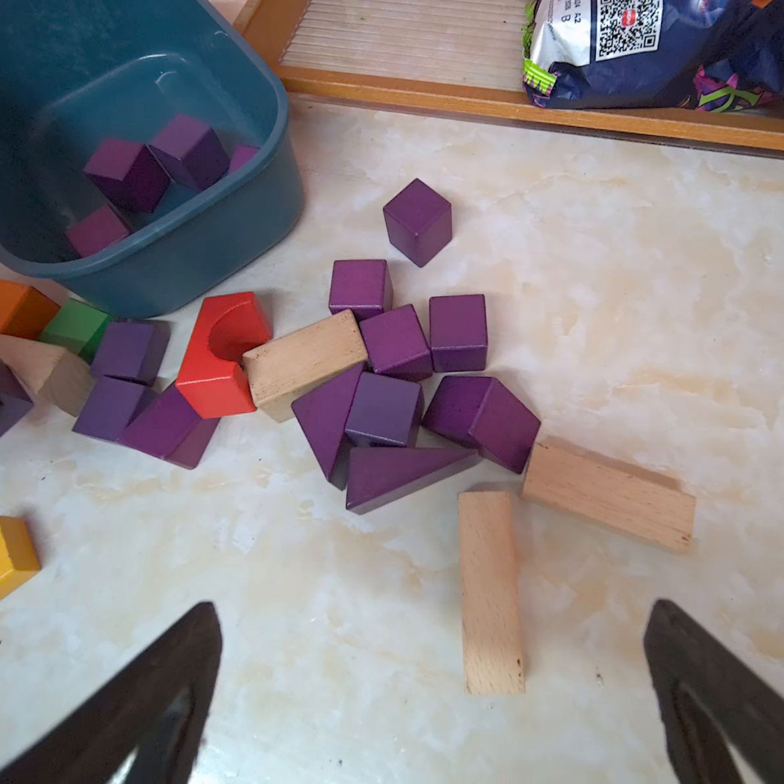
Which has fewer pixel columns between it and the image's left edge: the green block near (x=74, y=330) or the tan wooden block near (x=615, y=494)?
the green block
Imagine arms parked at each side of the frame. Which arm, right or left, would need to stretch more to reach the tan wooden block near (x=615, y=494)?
left
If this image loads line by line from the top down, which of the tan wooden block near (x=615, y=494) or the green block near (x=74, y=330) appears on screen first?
the green block
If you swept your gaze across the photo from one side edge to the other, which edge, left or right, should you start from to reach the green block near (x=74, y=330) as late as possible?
right
